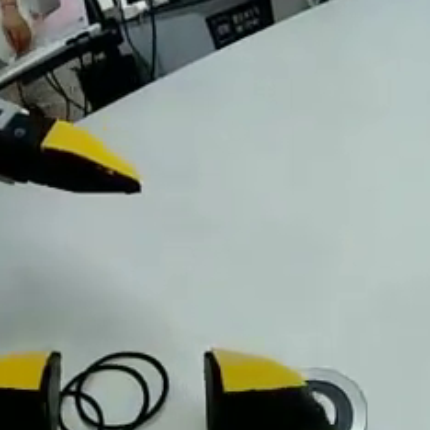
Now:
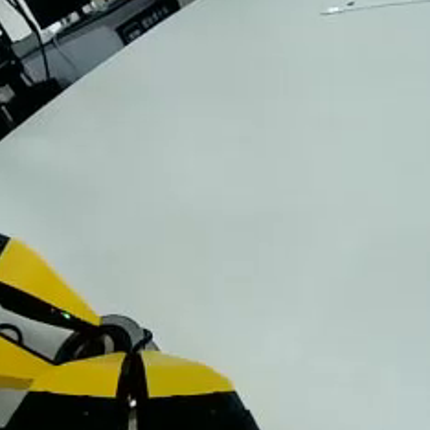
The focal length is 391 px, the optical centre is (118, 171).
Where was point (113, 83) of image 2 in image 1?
[232, 79]
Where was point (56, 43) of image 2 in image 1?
[141, 20]
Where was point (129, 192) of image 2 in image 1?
[288, 217]
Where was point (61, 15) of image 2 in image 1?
out of view
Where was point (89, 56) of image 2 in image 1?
[172, 39]
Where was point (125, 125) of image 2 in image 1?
[263, 133]
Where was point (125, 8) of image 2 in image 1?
[219, 0]
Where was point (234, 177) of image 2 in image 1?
[414, 230]
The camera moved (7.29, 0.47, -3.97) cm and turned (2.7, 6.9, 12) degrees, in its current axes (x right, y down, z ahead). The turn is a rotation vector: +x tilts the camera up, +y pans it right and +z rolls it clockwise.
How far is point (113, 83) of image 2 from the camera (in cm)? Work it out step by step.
Same point in image 1: (232, 79)
Lens distortion: too large to triangulate
Depth by eye: about 55.5 cm
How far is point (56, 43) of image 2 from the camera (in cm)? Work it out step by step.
Same point in image 1: (141, 20)
Lens distortion: too large to triangulate
Depth by eye: about 230.9 cm
